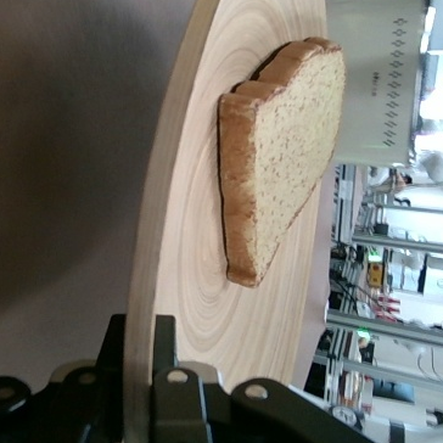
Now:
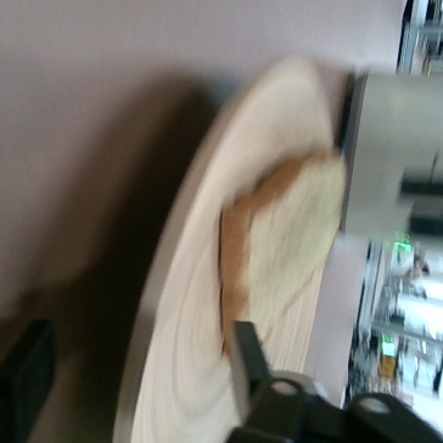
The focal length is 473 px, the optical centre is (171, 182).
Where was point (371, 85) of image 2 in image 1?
hidden
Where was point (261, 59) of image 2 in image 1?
[180, 5]
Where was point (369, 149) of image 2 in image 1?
hidden
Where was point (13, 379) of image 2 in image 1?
on the gripper
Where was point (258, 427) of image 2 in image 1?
on the gripper
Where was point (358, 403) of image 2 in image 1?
on the gripper
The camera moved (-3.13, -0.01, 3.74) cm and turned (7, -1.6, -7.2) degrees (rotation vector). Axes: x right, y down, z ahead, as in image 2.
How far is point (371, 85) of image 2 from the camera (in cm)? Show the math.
In image 1: hidden, so can't triangulate
Depth by eye ≈ 63.9 cm
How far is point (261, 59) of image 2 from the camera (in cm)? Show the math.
In image 1: (180, 5)
Lens distortion: small
Without the rotation = (180, 5) rotated by (-7, 1.6, 7.2) degrees = (210, 71)
Disparity in x = 210 − 261 = -51 px
Pixels from centre = 210 − 171 = 39 px
Depth = (focal length × move right − pixels from centre × move ahead) ÷ disparity = (473 × (-3.13) − 39 × 3.74) ÷ (-51) = (-1480.49 − 145.86) ÷ (-51) = -1626.35 ÷ (-51) = 31.9 cm
